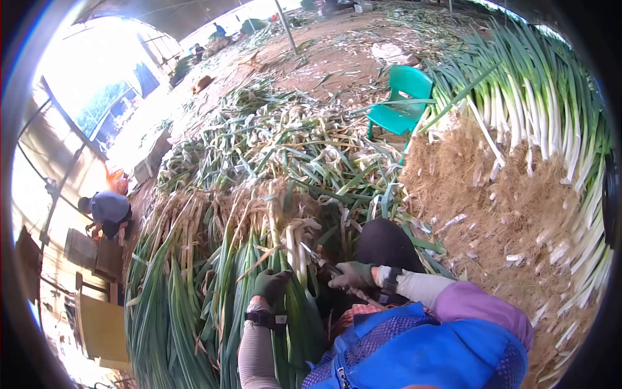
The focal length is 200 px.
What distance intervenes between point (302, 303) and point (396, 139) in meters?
1.181

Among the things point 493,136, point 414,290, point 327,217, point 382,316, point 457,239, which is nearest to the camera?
point 382,316

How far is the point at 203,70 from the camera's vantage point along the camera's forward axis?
3703mm

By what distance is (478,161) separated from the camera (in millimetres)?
469

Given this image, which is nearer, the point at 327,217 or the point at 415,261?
the point at 415,261

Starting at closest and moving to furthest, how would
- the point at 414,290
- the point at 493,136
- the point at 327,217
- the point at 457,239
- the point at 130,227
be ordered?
the point at 414,290 → the point at 493,136 → the point at 457,239 → the point at 327,217 → the point at 130,227

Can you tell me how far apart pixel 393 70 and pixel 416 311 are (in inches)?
46.26

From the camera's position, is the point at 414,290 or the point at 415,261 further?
the point at 415,261

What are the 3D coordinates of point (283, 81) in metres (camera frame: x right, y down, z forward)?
(-0.368, -1.398, 2.046)

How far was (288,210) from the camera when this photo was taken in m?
0.854

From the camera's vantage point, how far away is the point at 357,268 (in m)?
0.466

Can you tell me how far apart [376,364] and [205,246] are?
877mm

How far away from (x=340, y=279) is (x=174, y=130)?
127.84 inches

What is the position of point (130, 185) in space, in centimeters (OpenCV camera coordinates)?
(-275.4, -21.6, 200.6)

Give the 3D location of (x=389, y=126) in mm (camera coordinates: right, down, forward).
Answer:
(406, -394, 977)

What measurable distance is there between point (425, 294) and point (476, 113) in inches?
24.21

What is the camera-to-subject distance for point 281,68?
91.11 inches

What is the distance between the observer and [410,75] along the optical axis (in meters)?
0.862

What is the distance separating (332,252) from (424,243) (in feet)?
1.500

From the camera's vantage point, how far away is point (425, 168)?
2.635ft

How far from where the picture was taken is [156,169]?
6.071 feet

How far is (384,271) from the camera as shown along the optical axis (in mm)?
431
